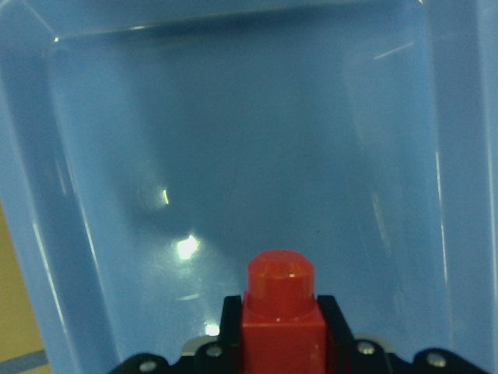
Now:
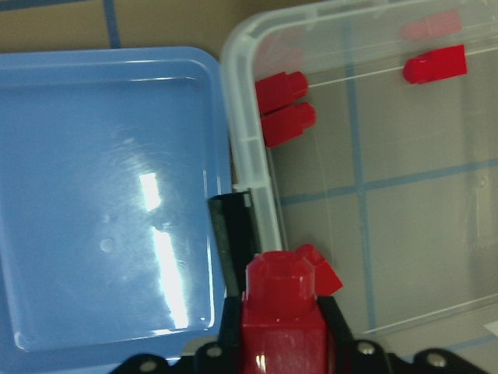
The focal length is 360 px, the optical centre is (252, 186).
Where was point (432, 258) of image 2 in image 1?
out of view
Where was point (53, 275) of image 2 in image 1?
hidden
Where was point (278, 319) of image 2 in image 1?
moved
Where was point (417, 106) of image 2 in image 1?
out of view
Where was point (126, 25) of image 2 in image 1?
out of view
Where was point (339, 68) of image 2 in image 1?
out of view
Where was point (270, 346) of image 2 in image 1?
moved
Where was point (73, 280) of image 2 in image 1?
hidden
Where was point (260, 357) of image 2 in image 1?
moved
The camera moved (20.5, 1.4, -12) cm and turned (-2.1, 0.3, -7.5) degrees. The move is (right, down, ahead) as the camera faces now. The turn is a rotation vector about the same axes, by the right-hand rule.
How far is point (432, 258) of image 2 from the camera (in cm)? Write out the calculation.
Match in image 1: out of view, so can't triangulate
Estimated depth ≈ 43.2 cm
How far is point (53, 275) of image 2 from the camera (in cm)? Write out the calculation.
Match in image 1: hidden, so can't triangulate
Estimated depth ≈ 37.2 cm
